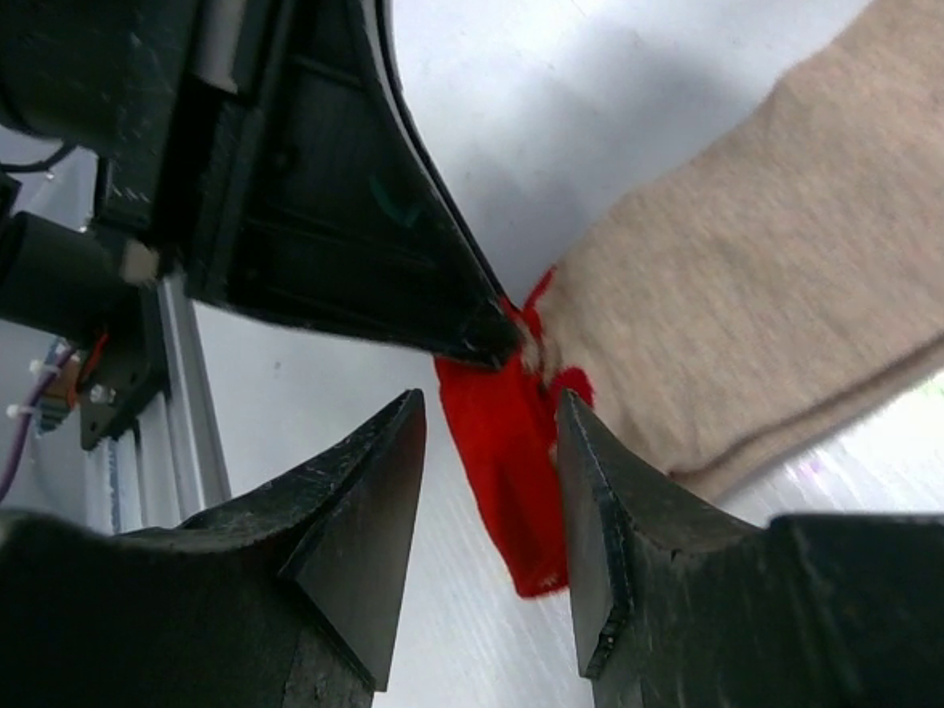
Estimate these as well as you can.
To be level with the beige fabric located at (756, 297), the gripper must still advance 2.6 cm.
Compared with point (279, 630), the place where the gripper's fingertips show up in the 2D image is higher.
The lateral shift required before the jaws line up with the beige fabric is 6.7 cm to the right.
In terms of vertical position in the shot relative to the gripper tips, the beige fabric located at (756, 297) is further up.
